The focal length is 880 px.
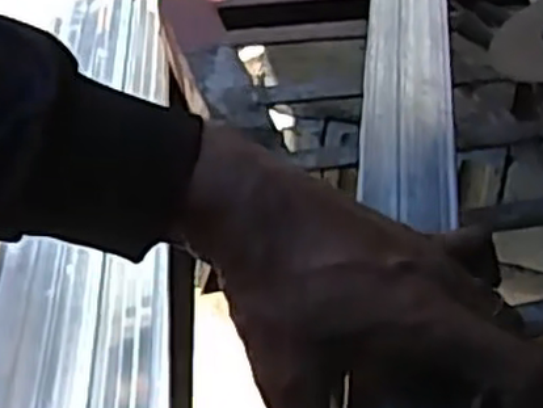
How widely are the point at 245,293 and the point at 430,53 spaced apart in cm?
25.9

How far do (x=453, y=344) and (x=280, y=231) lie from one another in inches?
2.98

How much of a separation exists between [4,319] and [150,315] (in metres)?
0.271

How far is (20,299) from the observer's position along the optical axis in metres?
1.775

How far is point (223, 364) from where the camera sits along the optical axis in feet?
5.642

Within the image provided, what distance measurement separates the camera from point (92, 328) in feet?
5.324

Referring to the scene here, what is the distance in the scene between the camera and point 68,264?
5.878 feet

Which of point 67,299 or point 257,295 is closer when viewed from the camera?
point 257,295

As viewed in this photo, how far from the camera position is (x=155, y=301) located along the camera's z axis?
1815 mm

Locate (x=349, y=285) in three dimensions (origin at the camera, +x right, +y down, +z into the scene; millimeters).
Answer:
(28, 29, 317)

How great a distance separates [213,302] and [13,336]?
37.4 centimetres

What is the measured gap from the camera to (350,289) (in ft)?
1.040

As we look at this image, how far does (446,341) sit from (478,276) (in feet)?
0.217

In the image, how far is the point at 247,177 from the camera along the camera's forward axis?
33.6cm

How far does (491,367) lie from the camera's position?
30.8 centimetres

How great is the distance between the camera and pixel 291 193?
0.338 m

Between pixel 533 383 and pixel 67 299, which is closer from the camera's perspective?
pixel 533 383

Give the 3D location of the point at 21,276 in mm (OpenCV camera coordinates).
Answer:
(-493, 147, 1830)

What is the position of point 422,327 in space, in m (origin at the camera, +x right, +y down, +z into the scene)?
(0.054, 0.044, 0.310)

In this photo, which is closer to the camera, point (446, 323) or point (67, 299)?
point (446, 323)

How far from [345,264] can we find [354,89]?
1.004 ft
